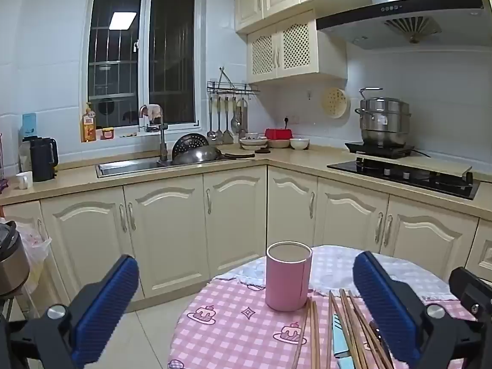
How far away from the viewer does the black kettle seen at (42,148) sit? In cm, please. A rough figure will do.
It's 107 cm away.

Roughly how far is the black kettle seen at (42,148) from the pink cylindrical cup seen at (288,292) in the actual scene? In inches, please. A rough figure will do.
They're about 54 in apart.

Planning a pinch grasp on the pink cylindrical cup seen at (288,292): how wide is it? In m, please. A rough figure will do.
Somewhere near 0.08 m.

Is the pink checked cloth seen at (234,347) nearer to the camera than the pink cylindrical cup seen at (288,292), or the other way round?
The pink checked cloth, it seems.

